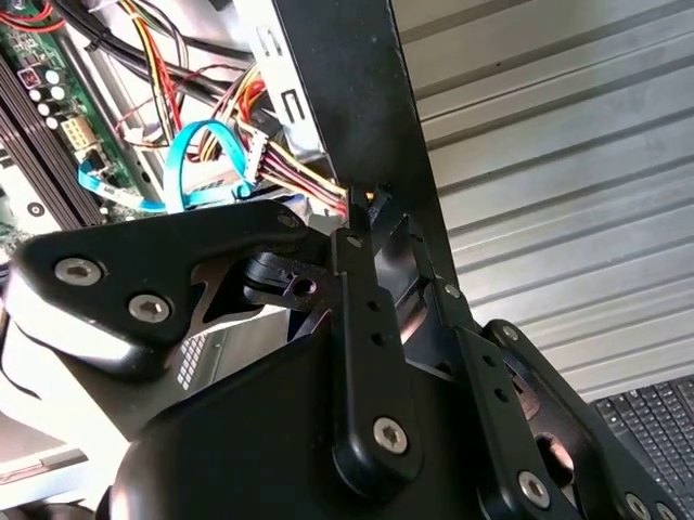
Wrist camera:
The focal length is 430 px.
(1) From where the camera sits, does the connector near (363, 205) lie nearer than pixel (228, 209)?
Solution: Nope.
(2) Pixel (475, 307) is how far from the camera? Use cm. Round it. Write numbers in words.
Solution: Forty-one centimetres.
(3) How far off is pixel (549, 190) from whoever took this picture? Use cm. Round it. Write numbers in words.
Solution: Thirty-six centimetres.
(4) Please report the distance between the lens and pixel (223, 380). Use cm. Round it. Write numbers in words.
Solution: Seven centimetres.
(5) Which of pixel (294, 72) and pixel (95, 56) is at the greater distance from the camera?
Solution: Pixel (95, 56).
(6) Checking: how far is pixel (620, 87) from my camera right now? Use cm. Round it. Write numbers in words.
Solution: Thirty-two centimetres.
